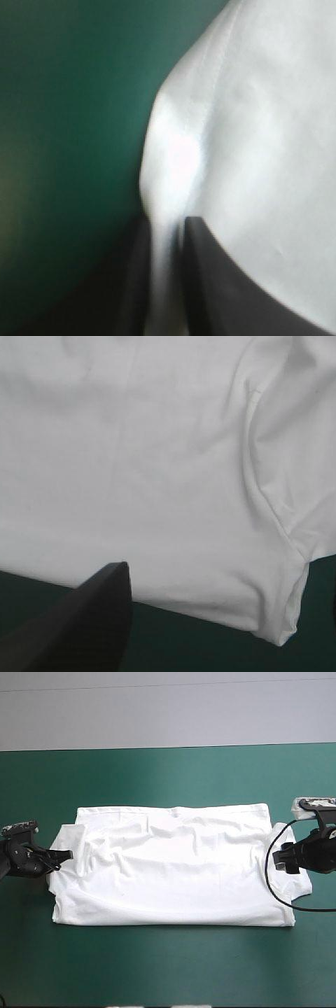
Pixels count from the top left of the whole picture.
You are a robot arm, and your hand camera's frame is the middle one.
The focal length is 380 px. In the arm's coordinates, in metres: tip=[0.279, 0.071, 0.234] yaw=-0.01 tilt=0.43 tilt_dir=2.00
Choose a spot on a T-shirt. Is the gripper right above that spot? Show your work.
T-shirt: at (172, 435)
Going straight down, the gripper lands at: (269, 539)
Error right in the picture ≈ -0.073 m
Error up in the picture ≈ 0.075 m
Picture right, in the arm's axes = (cos(yaw), sin(yaw)) = (cos(-0.01), sin(-0.01)) = (1.000, -0.010)
Picture up, in the arm's axes = (-sin(yaw), cos(yaw)) = (0.010, 1.000)
Move = error right × picture right + error up × picture up = -0.073 × (1.000, -0.010) + 0.075 × (0.010, 1.000) = (-0.072, 0.076) m
Target = tip + move = (0.279, 0.071) + (-0.072, 0.076) = (0.207, 0.147) m
Distance to move = √((-0.072)² + 0.076²) = 0.105 m
Lined up (within 0.02 m)? 0.105 ≥ 0.02, so no
